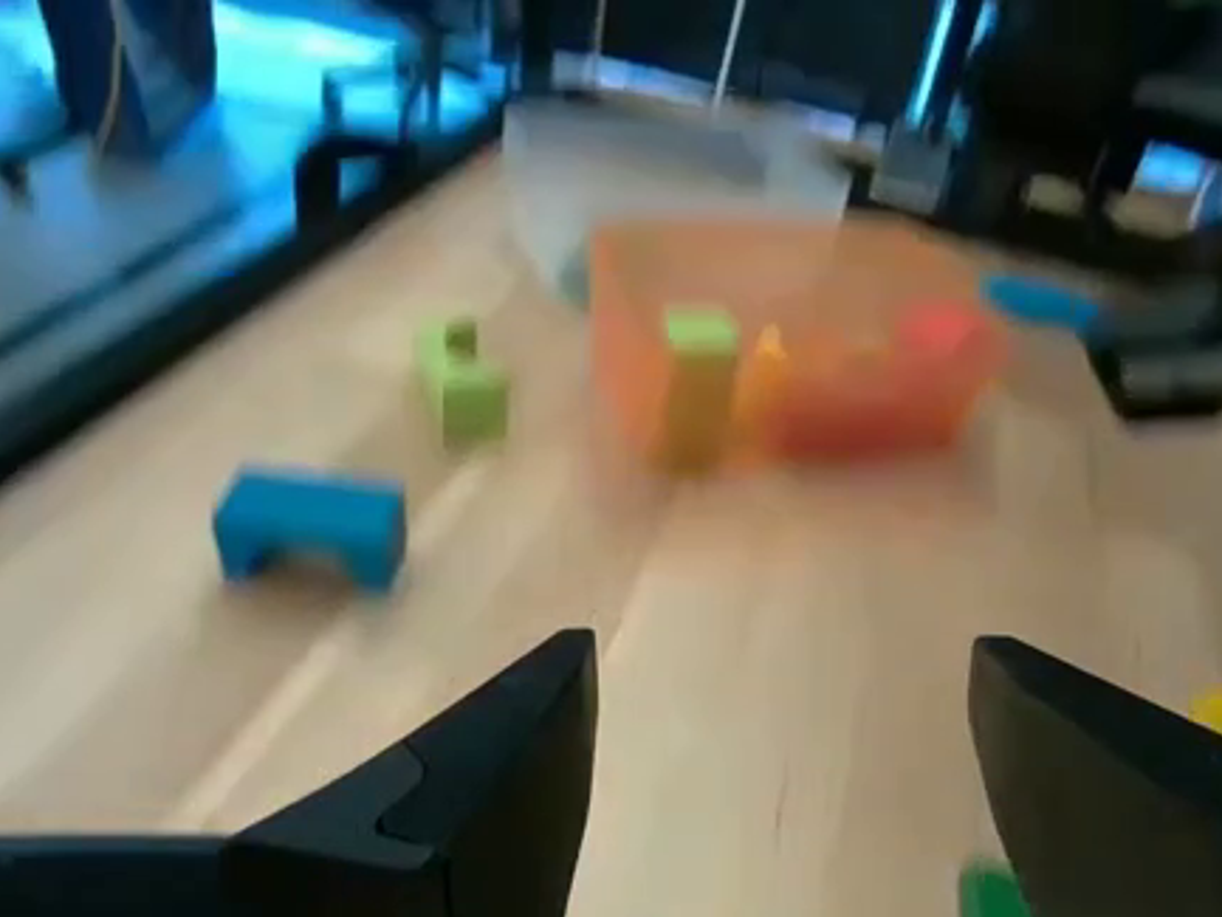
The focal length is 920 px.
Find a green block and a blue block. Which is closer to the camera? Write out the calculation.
Green block: at (464, 382), depth ≈ 40.0 cm
Blue block: at (289, 512), depth ≈ 32.6 cm
Depths: 32.6 < 40.0
Answer: blue block
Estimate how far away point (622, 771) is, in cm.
29.8
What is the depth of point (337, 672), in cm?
31.2
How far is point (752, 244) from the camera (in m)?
0.48
